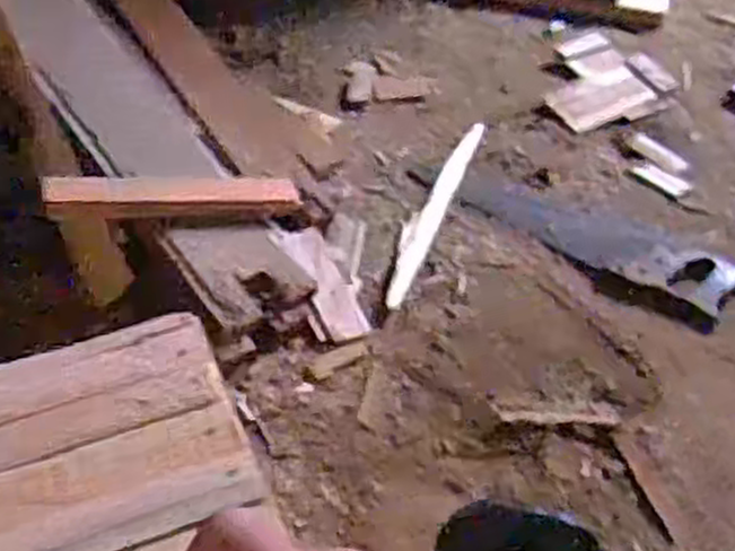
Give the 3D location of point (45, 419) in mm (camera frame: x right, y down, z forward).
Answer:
(-172, 77, 481)

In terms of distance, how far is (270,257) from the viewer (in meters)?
1.059

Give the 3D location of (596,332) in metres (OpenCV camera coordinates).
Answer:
(0.303, 0.075, 1.197)

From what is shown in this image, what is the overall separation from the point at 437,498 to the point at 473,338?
0.239 metres

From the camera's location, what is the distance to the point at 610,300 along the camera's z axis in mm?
1236

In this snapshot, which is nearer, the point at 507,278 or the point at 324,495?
the point at 324,495

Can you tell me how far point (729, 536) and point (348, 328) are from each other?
0.507 meters

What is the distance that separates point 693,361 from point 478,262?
1.021 ft

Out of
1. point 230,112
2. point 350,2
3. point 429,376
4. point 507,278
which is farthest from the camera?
point 350,2

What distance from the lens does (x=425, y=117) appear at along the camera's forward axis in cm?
149.9

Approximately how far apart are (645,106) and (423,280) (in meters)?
0.508

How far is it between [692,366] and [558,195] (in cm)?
34.8

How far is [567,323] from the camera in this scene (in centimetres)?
120.9

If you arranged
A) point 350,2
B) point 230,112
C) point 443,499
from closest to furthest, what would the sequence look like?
1. point 443,499
2. point 230,112
3. point 350,2

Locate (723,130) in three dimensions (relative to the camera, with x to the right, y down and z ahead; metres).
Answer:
(0.576, -0.235, 1.468)

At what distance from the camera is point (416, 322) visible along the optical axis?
1183mm

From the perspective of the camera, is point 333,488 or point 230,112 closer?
point 333,488

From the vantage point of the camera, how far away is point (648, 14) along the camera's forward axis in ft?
5.594

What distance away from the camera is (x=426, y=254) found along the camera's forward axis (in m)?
1.262

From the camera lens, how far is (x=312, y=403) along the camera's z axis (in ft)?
3.613

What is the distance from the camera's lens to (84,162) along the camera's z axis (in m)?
1.116

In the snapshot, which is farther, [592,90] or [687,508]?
[592,90]

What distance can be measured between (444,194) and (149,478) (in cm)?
94.9
